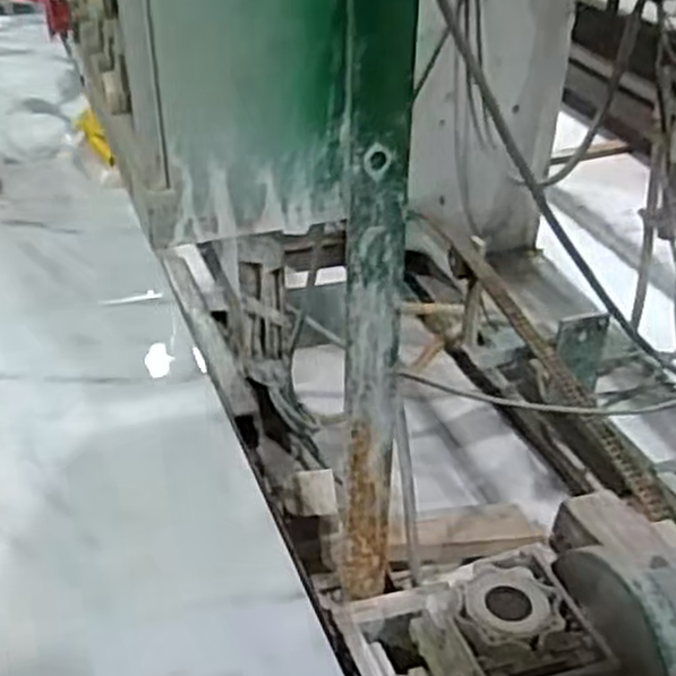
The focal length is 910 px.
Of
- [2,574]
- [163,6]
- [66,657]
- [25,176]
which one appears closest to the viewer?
[163,6]

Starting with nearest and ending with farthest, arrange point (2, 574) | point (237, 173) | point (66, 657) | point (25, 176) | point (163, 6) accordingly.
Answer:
point (163, 6) < point (237, 173) < point (66, 657) < point (2, 574) < point (25, 176)

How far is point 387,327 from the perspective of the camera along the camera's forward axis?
2.618 feet

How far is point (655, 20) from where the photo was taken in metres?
2.30

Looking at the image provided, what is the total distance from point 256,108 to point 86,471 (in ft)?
1.64

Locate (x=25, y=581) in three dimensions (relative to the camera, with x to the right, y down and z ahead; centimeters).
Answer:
(-30.6, 23.8, 84.7)

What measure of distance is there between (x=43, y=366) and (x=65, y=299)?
20.0 centimetres

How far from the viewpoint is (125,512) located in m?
0.94

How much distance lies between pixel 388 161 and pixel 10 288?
0.84m

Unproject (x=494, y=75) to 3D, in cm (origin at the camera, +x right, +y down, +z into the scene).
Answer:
(44.6, -74.8, 276.6)

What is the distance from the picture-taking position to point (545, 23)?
9.058 feet

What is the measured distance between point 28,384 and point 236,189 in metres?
0.57

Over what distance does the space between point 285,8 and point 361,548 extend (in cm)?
53.1

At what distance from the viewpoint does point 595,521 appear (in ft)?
4.09

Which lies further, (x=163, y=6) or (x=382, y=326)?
(x=382, y=326)

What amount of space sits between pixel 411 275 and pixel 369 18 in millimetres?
2175

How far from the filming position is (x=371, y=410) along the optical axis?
840 millimetres

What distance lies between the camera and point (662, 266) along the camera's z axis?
8.295 feet

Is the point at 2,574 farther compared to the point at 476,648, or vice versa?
the point at 2,574

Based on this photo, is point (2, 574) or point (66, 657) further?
point (2, 574)

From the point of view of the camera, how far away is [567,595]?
2.609 ft

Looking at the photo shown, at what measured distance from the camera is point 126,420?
107.6 centimetres

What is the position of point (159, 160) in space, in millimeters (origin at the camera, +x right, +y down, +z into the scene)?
(-130, -126, 665)
